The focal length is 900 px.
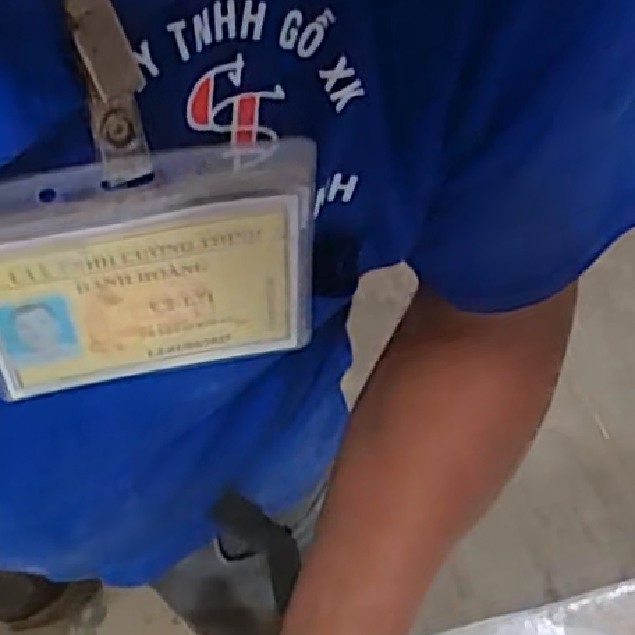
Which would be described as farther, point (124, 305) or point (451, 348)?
point (451, 348)

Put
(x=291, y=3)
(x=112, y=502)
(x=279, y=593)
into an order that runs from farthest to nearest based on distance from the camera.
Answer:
(x=279, y=593) → (x=112, y=502) → (x=291, y=3)

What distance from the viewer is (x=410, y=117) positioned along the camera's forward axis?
0.828 ft

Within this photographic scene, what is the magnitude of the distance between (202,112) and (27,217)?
0.172 ft

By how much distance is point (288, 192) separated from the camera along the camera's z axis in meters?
0.247

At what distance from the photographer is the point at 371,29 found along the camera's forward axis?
0.230m

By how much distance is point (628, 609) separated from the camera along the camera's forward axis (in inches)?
25.20

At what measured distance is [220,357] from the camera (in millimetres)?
291

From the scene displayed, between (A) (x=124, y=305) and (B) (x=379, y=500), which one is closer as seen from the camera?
(A) (x=124, y=305)

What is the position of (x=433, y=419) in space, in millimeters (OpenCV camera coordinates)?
(56, 50, 438)

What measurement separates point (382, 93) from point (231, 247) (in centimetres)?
5.9

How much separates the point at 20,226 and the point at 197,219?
47 mm

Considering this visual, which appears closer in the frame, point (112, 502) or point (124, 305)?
point (124, 305)

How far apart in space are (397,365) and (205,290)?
21.2 cm

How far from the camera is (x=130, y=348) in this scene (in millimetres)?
275

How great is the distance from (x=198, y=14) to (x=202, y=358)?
113 mm

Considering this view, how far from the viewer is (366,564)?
1.485 feet

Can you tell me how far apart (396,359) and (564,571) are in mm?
1103

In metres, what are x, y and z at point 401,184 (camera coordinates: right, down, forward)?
(0.025, -0.040, 0.272)

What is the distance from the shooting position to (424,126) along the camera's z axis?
0.257 m

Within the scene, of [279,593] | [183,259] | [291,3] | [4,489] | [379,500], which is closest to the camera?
[291,3]

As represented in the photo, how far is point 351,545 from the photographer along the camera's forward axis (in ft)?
1.510

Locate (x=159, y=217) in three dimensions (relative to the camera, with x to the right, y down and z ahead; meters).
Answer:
(-0.043, -0.027, 0.246)
